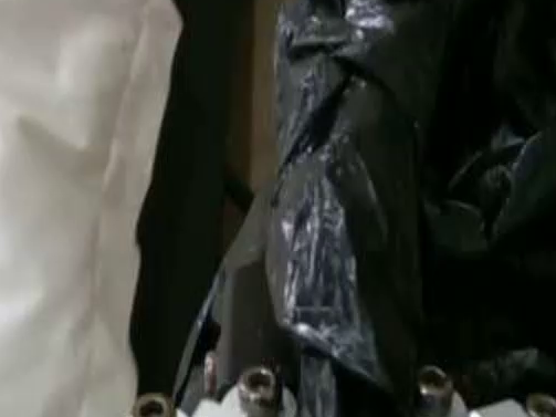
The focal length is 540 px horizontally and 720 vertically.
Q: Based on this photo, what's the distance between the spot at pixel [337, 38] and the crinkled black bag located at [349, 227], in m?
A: Somewhere around 0.041 meters.
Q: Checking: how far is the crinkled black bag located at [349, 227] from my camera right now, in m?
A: Approximately 0.105 meters.
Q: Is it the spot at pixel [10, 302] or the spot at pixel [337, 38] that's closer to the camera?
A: The spot at pixel [337, 38] is nearer.
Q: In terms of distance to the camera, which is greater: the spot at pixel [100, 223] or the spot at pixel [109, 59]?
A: The more distant is the spot at pixel [109, 59].
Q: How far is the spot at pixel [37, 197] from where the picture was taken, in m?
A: The camera is 0.299 meters from the spot at pixel [37, 197].
